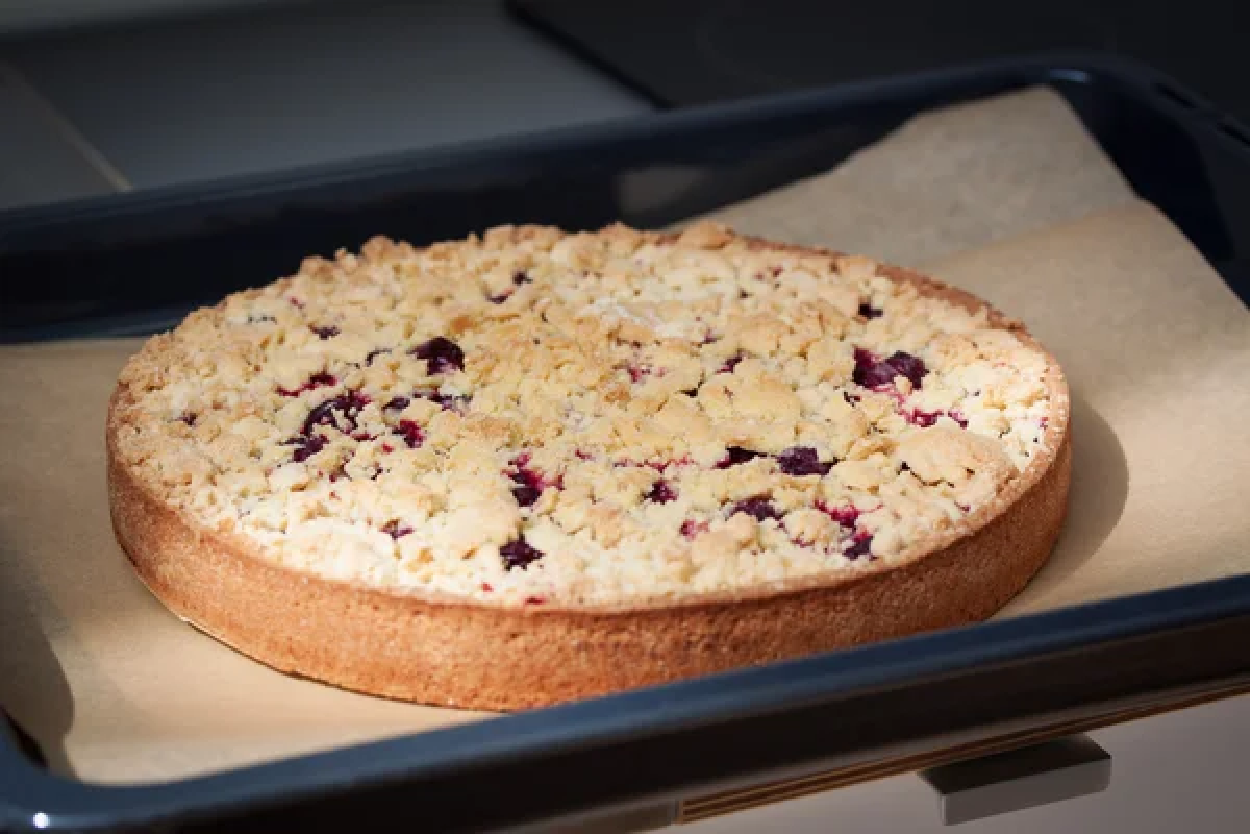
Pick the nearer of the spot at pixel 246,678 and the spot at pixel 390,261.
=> the spot at pixel 246,678
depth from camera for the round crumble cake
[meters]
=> 0.78 m
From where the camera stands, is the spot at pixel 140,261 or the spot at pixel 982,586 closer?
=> the spot at pixel 982,586
